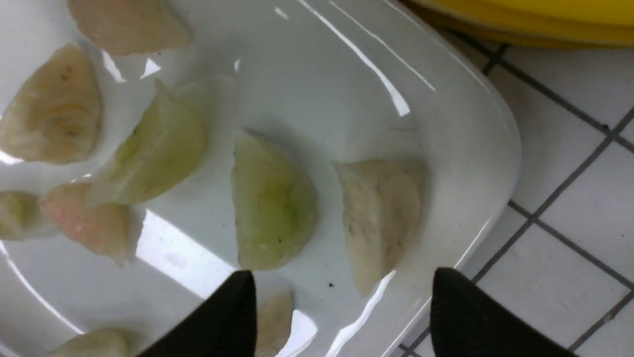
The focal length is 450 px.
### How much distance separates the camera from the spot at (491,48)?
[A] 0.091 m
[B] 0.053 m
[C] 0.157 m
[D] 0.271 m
C

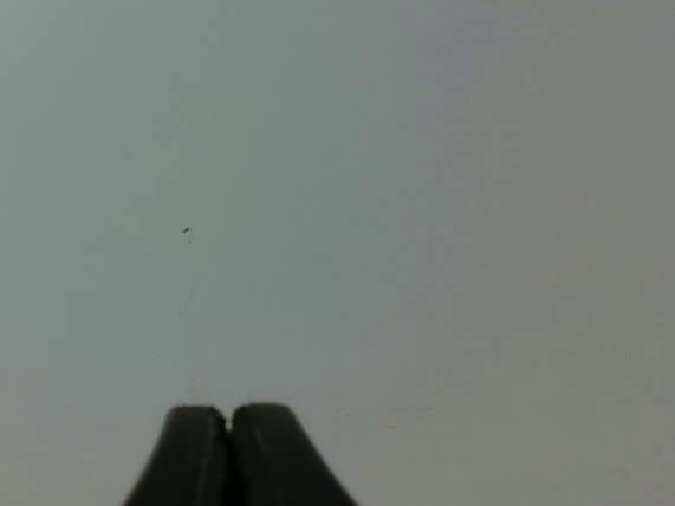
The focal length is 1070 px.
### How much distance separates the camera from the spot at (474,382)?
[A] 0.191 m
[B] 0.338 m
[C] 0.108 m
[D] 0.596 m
B

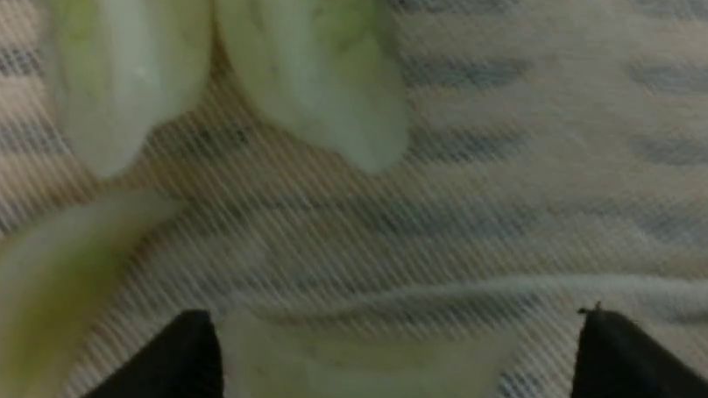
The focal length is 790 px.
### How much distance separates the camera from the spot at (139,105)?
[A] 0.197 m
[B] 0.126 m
B

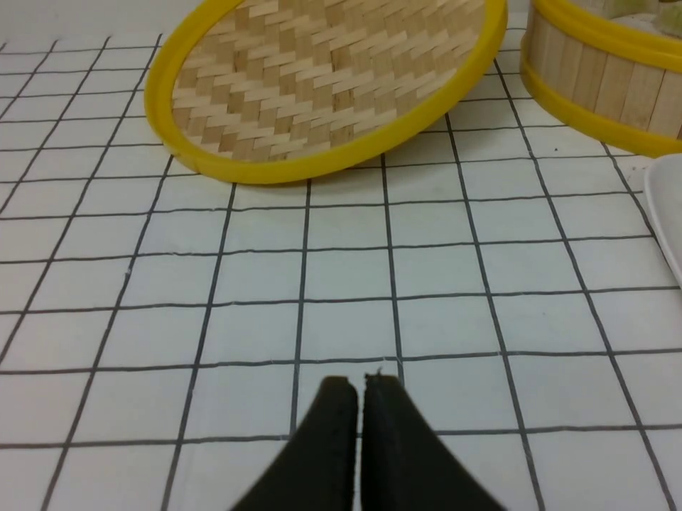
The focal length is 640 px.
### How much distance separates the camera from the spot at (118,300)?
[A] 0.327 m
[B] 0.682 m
A

